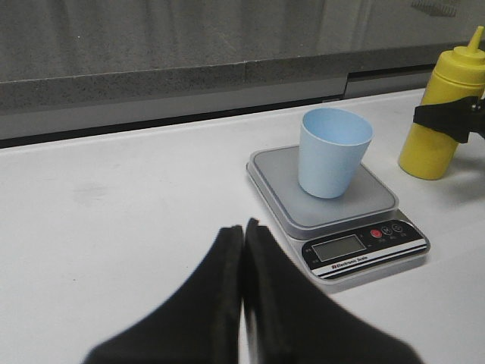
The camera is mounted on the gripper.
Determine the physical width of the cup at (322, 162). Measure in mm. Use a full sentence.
Edge to edge, the cup at (322, 162) spans 67 mm.
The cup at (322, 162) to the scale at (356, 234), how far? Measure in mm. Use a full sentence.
The direct distance between the cup at (322, 162) and the scale at (356, 234) works out to 89 mm.
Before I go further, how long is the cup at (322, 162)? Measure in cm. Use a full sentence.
At full length, the cup at (322, 162) measures close to 10 cm.
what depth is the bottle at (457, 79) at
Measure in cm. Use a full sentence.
Relative to the camera, the bottle at (457, 79) sits at a depth of 44 cm.
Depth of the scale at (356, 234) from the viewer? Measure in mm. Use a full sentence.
In camera coordinates, the scale at (356, 234) has a depth of 402 mm.
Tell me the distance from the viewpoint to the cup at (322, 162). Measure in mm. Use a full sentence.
The camera sees the cup at (322, 162) at a depth of 385 mm.
